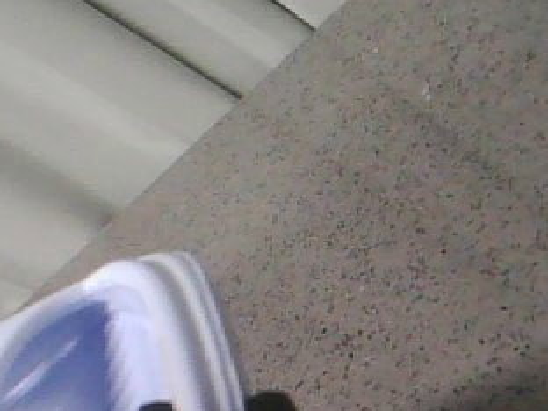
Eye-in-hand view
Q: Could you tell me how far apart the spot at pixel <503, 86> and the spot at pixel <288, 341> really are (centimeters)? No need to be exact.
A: 14cm
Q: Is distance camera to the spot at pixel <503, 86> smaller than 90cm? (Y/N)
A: Y
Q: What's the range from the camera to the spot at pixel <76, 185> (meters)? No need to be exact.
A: 0.68m
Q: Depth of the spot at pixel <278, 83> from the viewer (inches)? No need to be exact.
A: 22in
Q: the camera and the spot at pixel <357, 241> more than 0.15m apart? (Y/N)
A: Y
